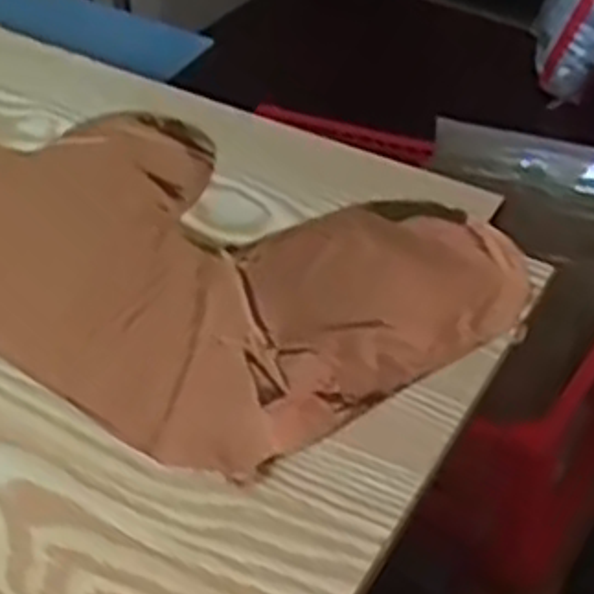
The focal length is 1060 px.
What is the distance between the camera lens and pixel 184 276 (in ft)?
1.740

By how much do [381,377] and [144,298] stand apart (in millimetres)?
127

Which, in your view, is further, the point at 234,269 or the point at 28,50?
the point at 28,50

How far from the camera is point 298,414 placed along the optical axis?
1.503 feet

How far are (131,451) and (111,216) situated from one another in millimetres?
167

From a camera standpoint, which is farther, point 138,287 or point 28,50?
point 28,50

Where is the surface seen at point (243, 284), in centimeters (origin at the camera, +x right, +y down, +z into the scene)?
(-2.6, -0.6, 51.0)

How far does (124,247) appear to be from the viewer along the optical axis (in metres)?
0.548

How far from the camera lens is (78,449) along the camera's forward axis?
0.439m

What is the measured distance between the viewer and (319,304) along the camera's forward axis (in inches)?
19.60

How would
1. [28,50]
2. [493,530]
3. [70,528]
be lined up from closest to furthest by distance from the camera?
[70,528]
[28,50]
[493,530]

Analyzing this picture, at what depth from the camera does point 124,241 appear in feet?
1.807

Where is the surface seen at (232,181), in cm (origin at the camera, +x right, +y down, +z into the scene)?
(-3.6, -6.4, 58.8)

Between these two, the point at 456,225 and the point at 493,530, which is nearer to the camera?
the point at 456,225

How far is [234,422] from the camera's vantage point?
17.87 inches

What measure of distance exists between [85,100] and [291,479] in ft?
1.023

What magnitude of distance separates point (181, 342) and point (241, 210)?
106mm

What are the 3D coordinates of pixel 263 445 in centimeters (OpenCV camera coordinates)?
(-1.4, 6.3, 44.2)

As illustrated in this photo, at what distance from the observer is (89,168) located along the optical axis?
585 millimetres

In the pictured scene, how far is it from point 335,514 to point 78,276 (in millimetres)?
197

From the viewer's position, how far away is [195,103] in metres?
0.639

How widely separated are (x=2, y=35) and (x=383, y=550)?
45.8 centimetres

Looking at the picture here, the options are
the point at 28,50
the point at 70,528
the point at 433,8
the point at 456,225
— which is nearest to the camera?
the point at 70,528
